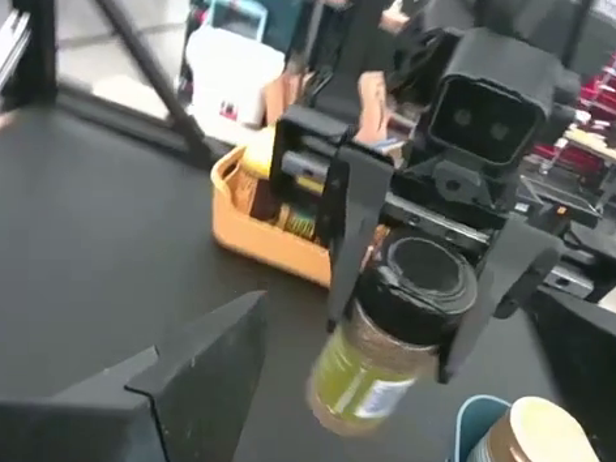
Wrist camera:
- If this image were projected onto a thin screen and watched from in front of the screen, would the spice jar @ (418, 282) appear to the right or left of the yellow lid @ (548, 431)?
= left
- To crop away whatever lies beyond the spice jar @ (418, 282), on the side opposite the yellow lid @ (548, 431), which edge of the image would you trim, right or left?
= left
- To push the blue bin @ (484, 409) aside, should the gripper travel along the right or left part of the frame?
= right
